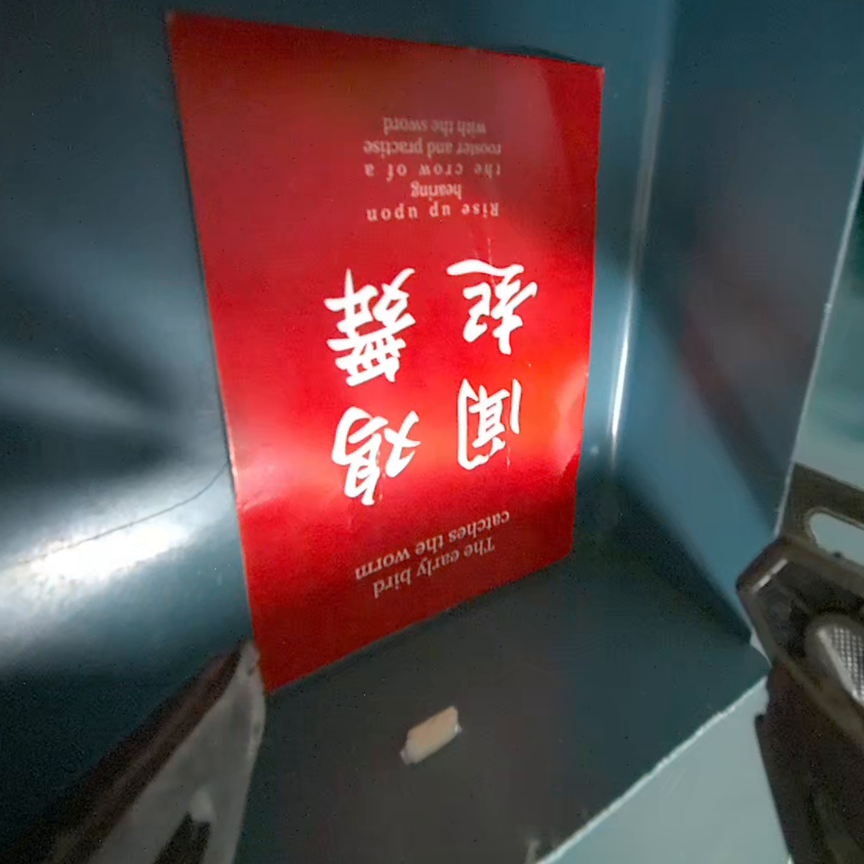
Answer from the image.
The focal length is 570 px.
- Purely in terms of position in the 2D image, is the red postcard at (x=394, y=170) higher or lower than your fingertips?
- Higher
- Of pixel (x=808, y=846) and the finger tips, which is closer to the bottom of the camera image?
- Pixel (x=808, y=846)
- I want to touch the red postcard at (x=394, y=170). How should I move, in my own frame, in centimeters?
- Left 2.6 cm, then up 6.8 cm, then forward 6.4 cm
